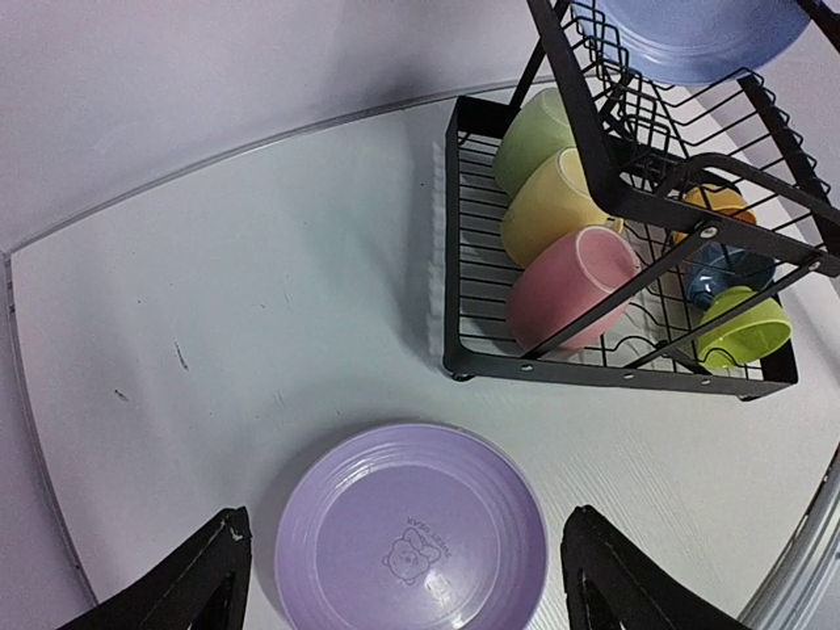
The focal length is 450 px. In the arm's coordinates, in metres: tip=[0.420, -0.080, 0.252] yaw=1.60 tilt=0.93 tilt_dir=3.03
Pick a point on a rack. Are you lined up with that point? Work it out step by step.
Rack: pixel (617, 374)
Where the gripper would land if lowered straight down: (348, 526)
Offset right in the picture ≈ 0.211 m
Offset up in the picture ≈ 0.112 m
Picture right, in the arm's axes = (cos(yaw), sin(yaw)) = (cos(1.60), sin(1.60)) = (-0.029, 1.000)
Picture up, in the arm's axes = (-sin(yaw), cos(yaw)) = (-1.000, -0.029)
Move = offset right × picture right + offset up × picture up = 0.211 × (-0.029, 1.000) + 0.112 × (-1.000, -0.029) = (-0.118, 0.208) m
Goal = tip + move = (0.420, -0.080) + (-0.118, 0.208) = (0.302, 0.128) m
Length of the move = √((-0.118)² + 0.208²) = 0.239 m
Lined up (within 0.02 m)? 0.239 ≥ 0.02, so no
